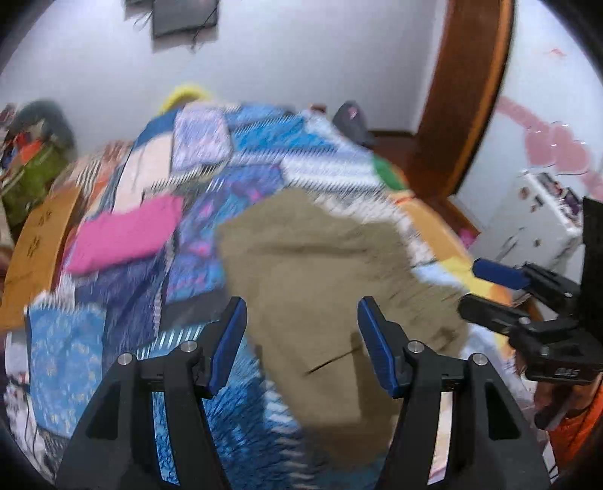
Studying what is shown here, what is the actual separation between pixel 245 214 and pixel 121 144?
88.4 cm

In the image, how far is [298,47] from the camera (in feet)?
3.777

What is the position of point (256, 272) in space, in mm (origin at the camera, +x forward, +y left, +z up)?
(220, 43, -28)

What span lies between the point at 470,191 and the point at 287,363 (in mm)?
1480

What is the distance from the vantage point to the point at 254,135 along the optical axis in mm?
585

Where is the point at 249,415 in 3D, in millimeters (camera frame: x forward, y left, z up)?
(134, 39, -129)

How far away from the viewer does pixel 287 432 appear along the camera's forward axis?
12.5cm

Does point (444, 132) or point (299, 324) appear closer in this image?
point (299, 324)

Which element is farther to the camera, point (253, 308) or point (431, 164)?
point (431, 164)

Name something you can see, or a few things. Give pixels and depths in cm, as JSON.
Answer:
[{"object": "folded pink garment", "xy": [124, 234], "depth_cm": 33.3}]

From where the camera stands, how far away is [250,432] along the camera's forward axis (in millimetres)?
125

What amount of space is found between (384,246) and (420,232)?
23.5 centimetres

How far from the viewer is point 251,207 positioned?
337 millimetres

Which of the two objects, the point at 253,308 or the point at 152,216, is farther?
the point at 152,216

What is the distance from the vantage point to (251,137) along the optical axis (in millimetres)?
583

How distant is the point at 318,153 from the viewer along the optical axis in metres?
0.488

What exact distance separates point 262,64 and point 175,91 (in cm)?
59.0

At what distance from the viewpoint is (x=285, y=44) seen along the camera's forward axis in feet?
3.626
